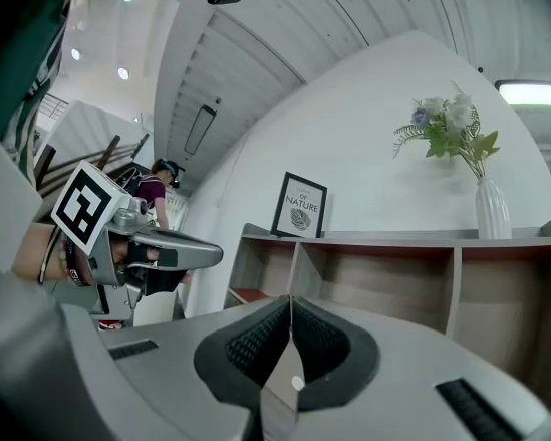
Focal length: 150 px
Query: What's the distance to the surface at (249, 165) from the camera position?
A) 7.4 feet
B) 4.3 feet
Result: B
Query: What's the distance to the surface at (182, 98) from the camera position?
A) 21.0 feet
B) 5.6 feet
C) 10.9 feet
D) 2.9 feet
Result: B
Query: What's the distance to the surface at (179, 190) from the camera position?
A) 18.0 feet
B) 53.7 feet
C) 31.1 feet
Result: A
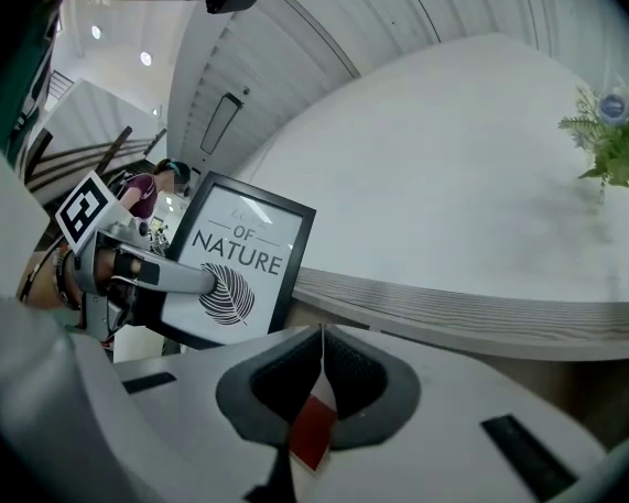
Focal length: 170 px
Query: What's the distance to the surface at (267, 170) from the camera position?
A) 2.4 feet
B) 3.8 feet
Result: B
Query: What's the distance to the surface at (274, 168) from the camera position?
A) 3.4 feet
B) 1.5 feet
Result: A
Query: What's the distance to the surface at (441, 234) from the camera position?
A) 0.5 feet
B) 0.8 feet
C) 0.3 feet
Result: B
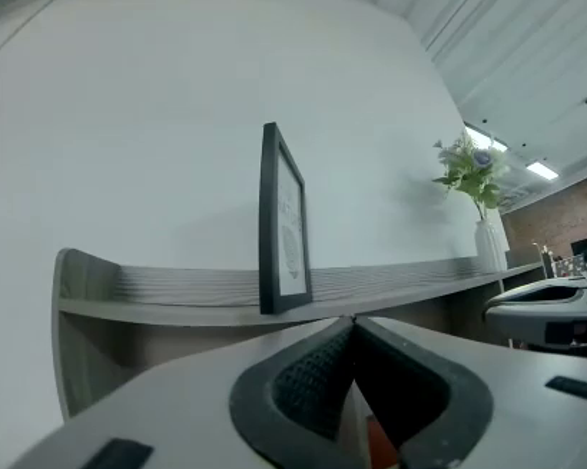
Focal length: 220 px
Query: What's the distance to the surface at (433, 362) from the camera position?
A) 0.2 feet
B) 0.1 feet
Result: A
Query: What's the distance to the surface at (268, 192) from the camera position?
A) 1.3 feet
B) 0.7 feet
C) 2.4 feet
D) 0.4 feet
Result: B
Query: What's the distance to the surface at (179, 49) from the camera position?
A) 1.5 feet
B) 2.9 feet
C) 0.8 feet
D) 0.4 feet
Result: A
